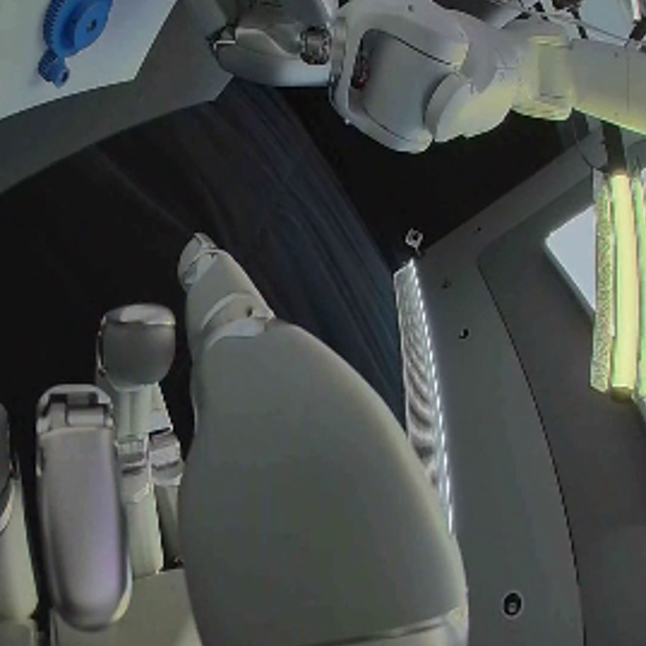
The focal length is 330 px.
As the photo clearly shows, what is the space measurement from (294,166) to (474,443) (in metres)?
1.600

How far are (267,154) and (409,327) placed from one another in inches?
60.23

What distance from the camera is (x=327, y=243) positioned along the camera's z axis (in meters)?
1.880

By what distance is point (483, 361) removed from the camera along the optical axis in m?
1.951

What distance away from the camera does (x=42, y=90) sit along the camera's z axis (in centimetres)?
17.8

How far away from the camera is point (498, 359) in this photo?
74.59 inches

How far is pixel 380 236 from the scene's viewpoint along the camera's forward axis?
3.134 m

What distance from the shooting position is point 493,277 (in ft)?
7.679

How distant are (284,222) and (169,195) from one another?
2.325 ft

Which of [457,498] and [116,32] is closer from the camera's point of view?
[116,32]

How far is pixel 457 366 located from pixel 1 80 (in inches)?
87.96

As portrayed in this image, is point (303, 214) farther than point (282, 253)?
Yes

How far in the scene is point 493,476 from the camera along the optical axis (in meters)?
1.473

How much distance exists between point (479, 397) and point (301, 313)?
3.900 feet

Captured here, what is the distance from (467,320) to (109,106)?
2.320 m

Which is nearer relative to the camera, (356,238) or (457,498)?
(457,498)

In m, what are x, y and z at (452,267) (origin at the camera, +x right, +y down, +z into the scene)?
(1.103, -0.380, 2.728)

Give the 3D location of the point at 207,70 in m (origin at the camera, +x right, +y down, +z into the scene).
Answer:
(-0.189, -0.398, 0.539)

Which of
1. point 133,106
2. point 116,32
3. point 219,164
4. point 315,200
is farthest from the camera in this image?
point 315,200

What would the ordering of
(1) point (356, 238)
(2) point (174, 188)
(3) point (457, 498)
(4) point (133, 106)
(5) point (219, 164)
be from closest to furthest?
(4) point (133, 106) → (2) point (174, 188) → (5) point (219, 164) → (3) point (457, 498) → (1) point (356, 238)

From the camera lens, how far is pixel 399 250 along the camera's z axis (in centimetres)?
318.3

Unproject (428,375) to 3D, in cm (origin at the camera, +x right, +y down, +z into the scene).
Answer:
(70.7, 26.0, 214.8)

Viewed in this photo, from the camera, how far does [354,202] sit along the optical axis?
3.021 metres
